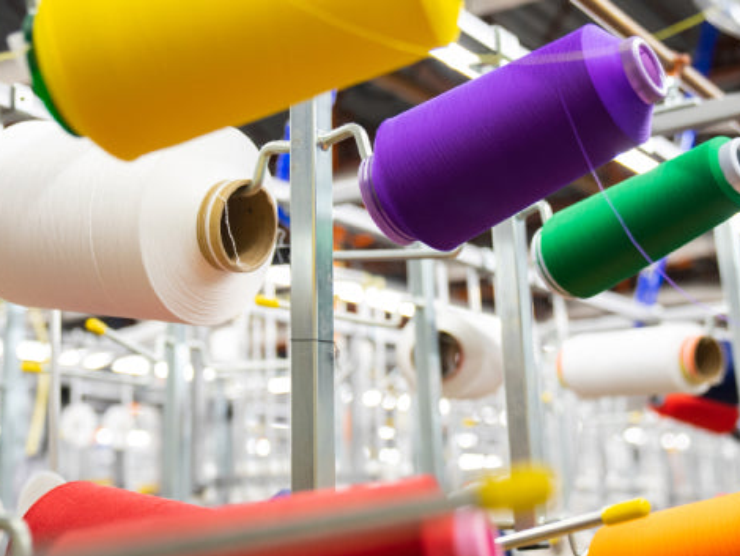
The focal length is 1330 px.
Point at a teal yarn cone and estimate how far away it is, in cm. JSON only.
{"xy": [647, 216], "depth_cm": 128.8}
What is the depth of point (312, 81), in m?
0.919
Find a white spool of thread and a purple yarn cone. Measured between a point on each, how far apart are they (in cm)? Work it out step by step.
White spool of thread: pixel (128, 227), depth: about 115.8 cm
Purple yarn cone: pixel (510, 139), depth: about 107.5 cm
Gap across the image: about 33.4 cm
Depth gap = 115.8 - 107.5 = 8.3 cm
Distance = sqrt(gap across the image^2 + depth gap^2) = sqrt(33.4^2 + 8.3^2) = 34.4 cm
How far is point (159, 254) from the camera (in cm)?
117.8
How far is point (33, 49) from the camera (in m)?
0.927
